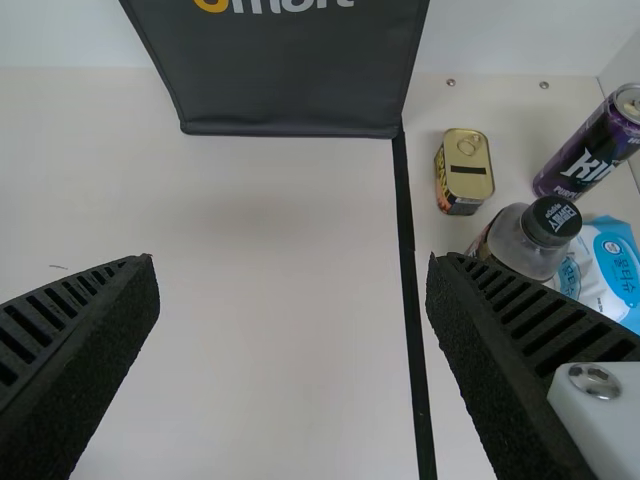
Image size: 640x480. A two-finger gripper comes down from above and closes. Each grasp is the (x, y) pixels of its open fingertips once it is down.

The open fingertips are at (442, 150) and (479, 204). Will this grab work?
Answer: No

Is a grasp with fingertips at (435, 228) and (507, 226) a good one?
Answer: No

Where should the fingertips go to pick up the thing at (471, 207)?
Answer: [[426, 190], [496, 191]]

